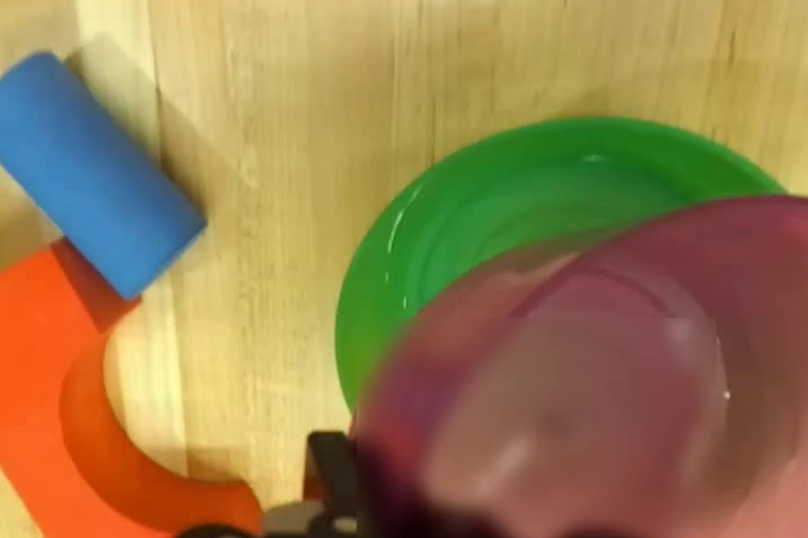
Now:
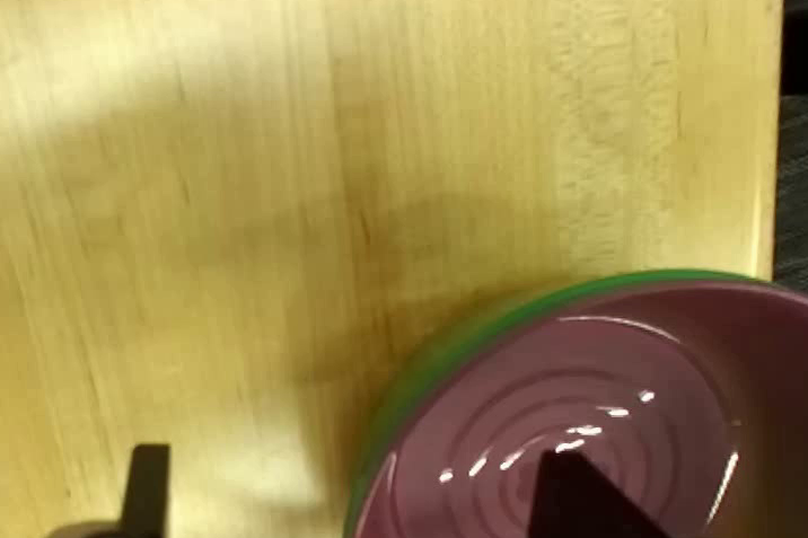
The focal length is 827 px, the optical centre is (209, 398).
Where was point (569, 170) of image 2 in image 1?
out of view
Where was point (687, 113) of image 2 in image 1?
out of view
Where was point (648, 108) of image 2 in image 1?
out of view
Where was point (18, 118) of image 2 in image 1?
out of view
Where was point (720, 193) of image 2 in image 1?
out of view
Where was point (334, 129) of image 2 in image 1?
out of view
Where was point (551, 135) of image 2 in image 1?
out of view
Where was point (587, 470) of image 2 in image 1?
on the gripper
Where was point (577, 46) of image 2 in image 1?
out of view
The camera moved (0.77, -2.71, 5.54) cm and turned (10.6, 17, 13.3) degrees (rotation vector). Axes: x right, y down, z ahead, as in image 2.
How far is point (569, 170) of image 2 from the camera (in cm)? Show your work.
Same point in image 1: out of view, so can't triangulate
Depth ≈ 19.9 cm
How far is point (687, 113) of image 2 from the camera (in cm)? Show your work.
Same point in image 1: out of view, so can't triangulate
Depth ≈ 19.4 cm
